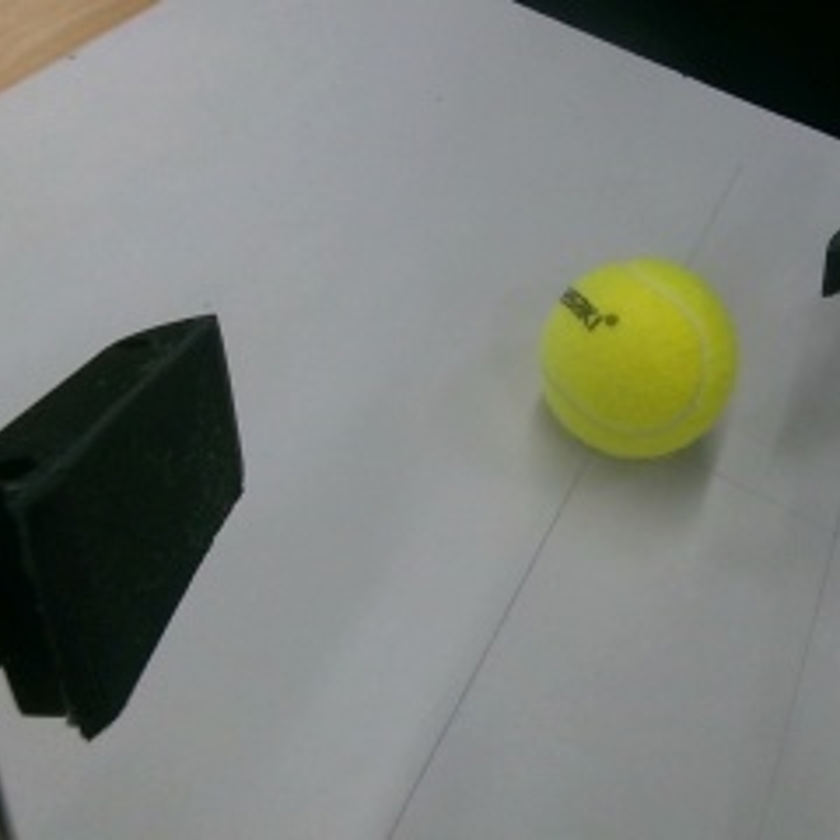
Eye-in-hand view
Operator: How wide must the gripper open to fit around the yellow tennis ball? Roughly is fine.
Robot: about 0.06m
